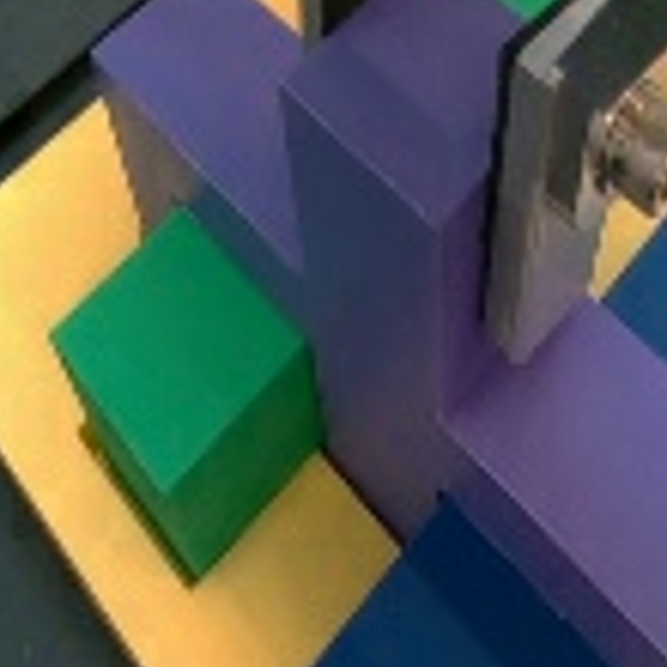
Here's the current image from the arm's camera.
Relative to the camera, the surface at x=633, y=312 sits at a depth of 16.7 cm.
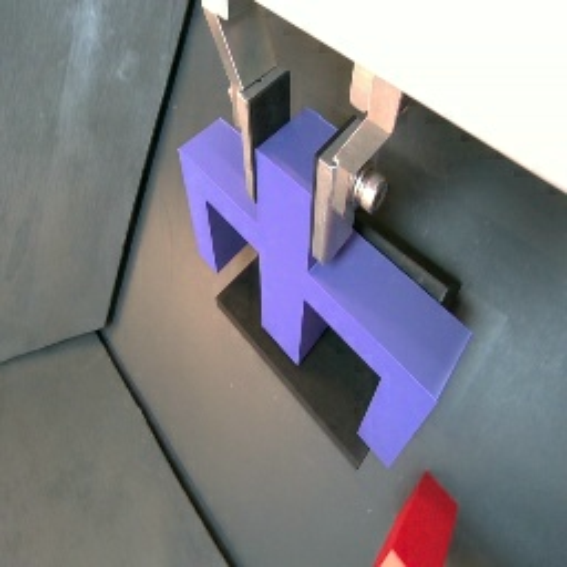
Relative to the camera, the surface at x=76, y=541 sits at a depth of 29.1 cm.
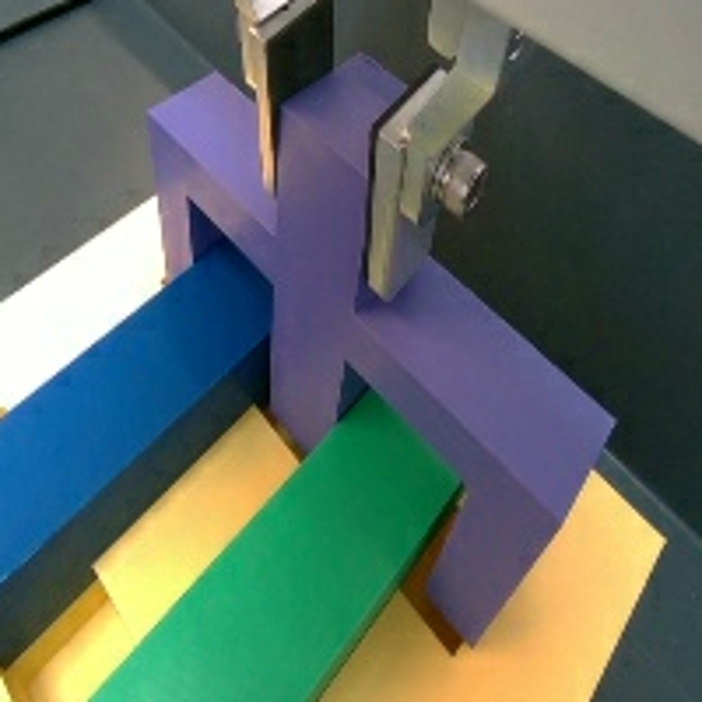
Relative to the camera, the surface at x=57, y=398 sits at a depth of 16.8 cm.
